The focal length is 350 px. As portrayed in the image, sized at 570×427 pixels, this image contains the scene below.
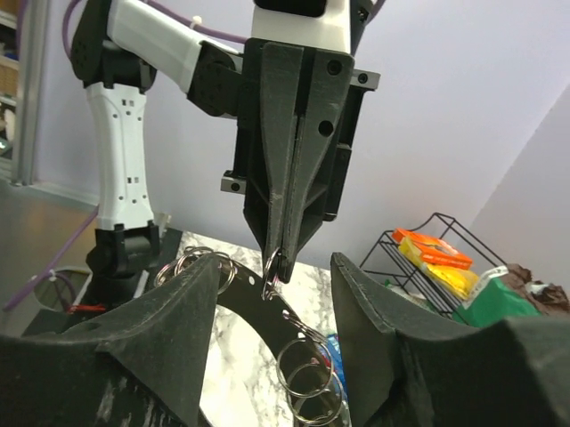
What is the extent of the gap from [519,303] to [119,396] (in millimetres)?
635

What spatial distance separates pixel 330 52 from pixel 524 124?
2.745ft

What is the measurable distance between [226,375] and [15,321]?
296mm

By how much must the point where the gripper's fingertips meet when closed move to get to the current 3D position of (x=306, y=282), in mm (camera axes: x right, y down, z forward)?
(52, 138, 672)

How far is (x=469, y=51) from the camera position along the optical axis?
718 mm

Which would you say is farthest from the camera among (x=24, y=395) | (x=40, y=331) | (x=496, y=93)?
(x=496, y=93)

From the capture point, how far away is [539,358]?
0.106ft

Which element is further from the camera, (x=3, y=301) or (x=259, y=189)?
(x=3, y=301)

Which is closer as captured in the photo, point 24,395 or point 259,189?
point 24,395

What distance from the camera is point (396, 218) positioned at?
2.937 ft

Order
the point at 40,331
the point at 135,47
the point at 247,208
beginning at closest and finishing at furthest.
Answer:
the point at 247,208 → the point at 135,47 → the point at 40,331

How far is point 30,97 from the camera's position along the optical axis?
64.0 centimetres

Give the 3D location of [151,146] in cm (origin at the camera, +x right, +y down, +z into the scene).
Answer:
(-28.4, -14.5, 73.0)

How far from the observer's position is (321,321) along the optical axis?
28.34 inches

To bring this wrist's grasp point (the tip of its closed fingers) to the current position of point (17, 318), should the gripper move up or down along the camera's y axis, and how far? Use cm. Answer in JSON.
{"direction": "down", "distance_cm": 11.9}

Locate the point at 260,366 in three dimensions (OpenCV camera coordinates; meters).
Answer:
(-0.043, 0.245, 0.562)

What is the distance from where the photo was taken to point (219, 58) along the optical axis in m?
0.308

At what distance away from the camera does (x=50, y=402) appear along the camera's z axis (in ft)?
0.167

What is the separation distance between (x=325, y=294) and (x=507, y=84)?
0.619 meters

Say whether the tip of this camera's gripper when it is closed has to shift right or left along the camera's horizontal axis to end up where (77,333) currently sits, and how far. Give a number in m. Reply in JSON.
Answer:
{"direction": "left", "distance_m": 0.037}

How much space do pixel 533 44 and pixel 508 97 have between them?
0.110 m

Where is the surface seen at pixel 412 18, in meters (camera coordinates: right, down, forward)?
(0.244, -0.384, 0.673)

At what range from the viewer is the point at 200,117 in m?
0.714

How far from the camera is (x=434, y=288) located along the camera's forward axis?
0.672 metres

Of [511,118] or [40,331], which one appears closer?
[40,331]

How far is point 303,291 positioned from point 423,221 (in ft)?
1.236

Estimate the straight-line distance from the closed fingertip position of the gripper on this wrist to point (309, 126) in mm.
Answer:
75
